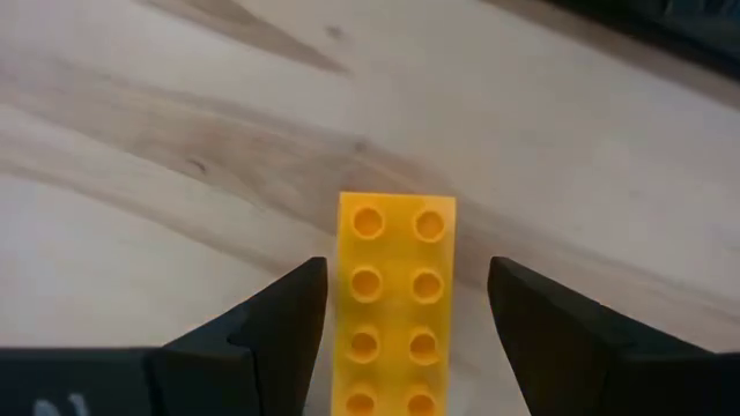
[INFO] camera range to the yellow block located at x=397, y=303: 10.5 cm
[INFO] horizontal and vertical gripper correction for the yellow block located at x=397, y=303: 0.4 cm to the left, 0.5 cm down
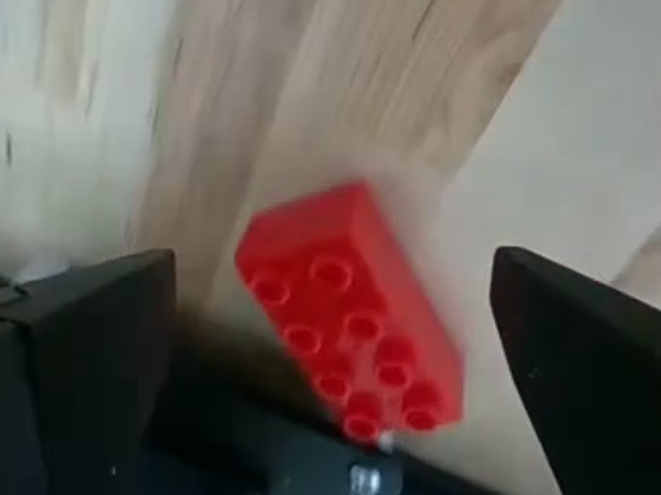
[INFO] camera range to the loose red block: 14.6 cm
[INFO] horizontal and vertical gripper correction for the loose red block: 0.7 cm to the right, 2.5 cm down
